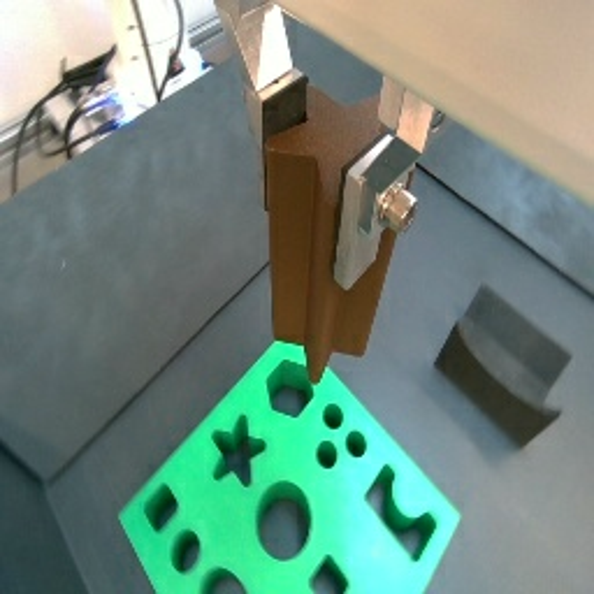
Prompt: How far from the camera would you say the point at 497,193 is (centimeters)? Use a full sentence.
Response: Relative to the camera, the point at 497,193 sits at a depth of 60.5 cm.

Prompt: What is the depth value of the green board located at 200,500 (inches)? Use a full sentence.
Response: Relative to the camera, the green board located at 200,500 sits at a depth of 13.7 in.

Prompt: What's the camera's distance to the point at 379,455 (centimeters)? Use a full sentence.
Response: The range from the camera to the point at 379,455 is 36.8 cm.

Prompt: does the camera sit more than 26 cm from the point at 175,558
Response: yes

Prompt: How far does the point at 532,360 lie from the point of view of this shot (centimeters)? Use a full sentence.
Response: Measured from the camera, the point at 532,360 is 44.1 cm away.

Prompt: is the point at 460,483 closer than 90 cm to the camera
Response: yes

